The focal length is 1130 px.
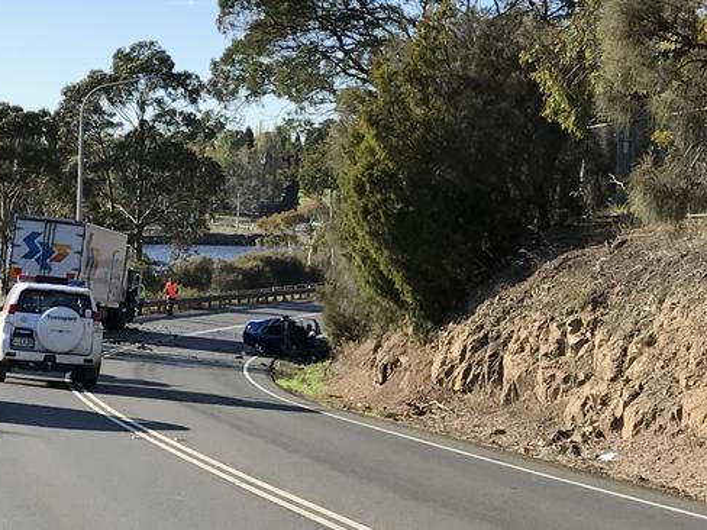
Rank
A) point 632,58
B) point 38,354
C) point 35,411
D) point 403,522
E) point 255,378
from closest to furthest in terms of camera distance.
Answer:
point 403,522, point 632,58, point 35,411, point 38,354, point 255,378

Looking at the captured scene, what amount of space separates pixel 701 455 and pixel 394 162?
11.1m

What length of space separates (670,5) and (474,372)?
10348 millimetres

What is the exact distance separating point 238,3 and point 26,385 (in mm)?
17557

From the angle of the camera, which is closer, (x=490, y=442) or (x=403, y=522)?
(x=403, y=522)

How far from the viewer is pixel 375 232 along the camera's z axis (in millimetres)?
24145

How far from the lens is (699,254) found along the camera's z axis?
716 inches

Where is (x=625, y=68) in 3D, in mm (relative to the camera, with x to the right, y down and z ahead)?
(3096, -2239, 13066)

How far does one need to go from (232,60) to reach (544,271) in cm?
1848

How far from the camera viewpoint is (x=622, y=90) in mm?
13562

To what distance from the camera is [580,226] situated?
24.4 meters

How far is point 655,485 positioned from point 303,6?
24.0 meters

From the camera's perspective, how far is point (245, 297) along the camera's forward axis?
2834 inches

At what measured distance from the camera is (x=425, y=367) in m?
23.9

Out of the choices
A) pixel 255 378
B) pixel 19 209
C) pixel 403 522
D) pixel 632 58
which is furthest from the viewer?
pixel 19 209

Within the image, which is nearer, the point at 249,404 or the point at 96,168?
the point at 249,404

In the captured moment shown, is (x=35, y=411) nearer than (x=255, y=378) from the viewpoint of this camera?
Yes

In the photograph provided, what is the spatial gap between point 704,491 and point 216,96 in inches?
1198

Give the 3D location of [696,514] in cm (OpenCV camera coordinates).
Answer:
(337, 246, 1131)

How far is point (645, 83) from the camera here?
1313 centimetres

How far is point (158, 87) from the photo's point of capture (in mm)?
67726

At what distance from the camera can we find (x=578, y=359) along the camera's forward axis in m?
18.9

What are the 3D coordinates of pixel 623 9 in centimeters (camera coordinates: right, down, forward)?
(296, -281, 1257)
